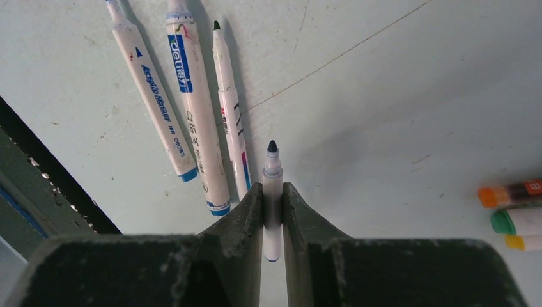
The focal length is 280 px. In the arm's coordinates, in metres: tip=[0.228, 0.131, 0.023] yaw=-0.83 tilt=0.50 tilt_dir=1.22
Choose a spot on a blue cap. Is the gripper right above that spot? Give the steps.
Blue cap: at (190, 174)
Spot straight below the gripper: (280, 170)
Error right in the picture ≈ -0.056 m
Error up in the picture ≈ -0.005 m
Picture right, in the arm's axes = (cos(yaw), sin(yaw)) = (cos(-0.83), sin(-0.83)) = (0.675, -0.738)
Picture up, in the arm's axes = (-sin(yaw), cos(yaw)) = (0.738, 0.675)
Move = error right * picture right + error up * picture up = -0.056 * (0.675, -0.738) + (-0.005) * (0.738, 0.675) = (-0.041, 0.038) m
Target = tip + move = (0.228, 0.131) + (-0.041, 0.038) = (0.187, 0.169) m
Distance to move = sqrt((-0.041)^2 + 0.038^2) = 0.056 m
Lined up (within 0.02 m)? 0.056 >= 0.02, so no
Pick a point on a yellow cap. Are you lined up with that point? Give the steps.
Yellow cap: at (514, 241)
Spot straight below the gripper: (280, 170)
Error right in the picture ≈ 0.127 m
Error up in the picture ≈ -0.024 m
Picture right, in the arm's axes = (cos(yaw), sin(yaw)) = (cos(-0.83), sin(-0.83)) = (0.675, -0.738)
Picture up, in the arm's axes = (-sin(yaw), cos(yaw)) = (0.738, 0.675)
Move = error right * picture right + error up * picture up = 0.127 * (0.675, -0.738) + (-0.024) * (0.738, 0.675) = (0.068, -0.110) m
Target = tip + move = (0.228, 0.131) + (0.068, -0.110) = (0.296, 0.021) m
Distance to move = sqrt(0.068^2 + (-0.110)^2) = 0.129 m
Lined up (within 0.02 m)? 0.129 >= 0.02, so no
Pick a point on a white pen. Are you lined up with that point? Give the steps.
White pen: at (126, 33)
Spot straight below the gripper: (280, 170)
Error right in the picture ≈ -0.077 m
Error up in the picture ≈ 0.077 m
Picture right, in the arm's axes = (cos(yaw), sin(yaw)) = (cos(-0.83), sin(-0.83)) = (0.675, -0.738)
Picture up, in the arm's axes = (-sin(yaw), cos(yaw)) = (0.738, 0.675)
Move = error right * picture right + error up * picture up = -0.077 * (0.675, -0.738) + 0.077 * (0.738, 0.675) = (0.005, 0.109) m
Target = tip + move = (0.228, 0.131) + (0.005, 0.109) = (0.233, 0.240) m
Distance to move = sqrt(0.005^2 + 0.109^2) = 0.109 m
Lined up (within 0.02 m)? 0.109 >= 0.02, so no
